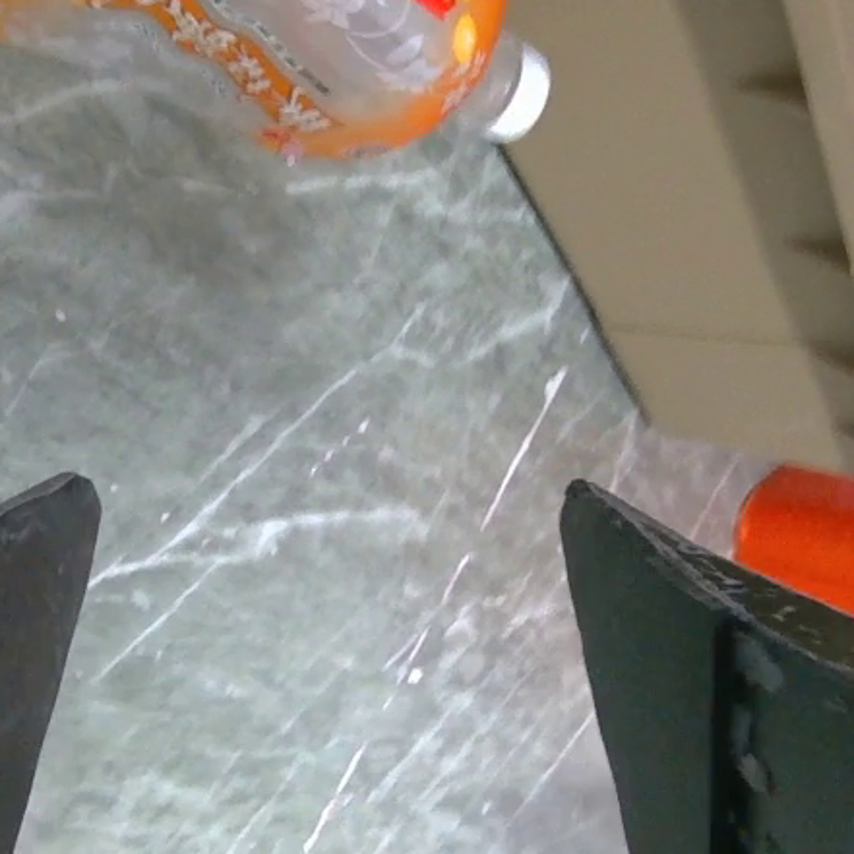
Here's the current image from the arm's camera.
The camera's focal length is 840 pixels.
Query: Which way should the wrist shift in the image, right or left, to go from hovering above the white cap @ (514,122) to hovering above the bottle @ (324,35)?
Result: left
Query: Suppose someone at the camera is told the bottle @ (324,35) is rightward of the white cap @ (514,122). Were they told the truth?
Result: no
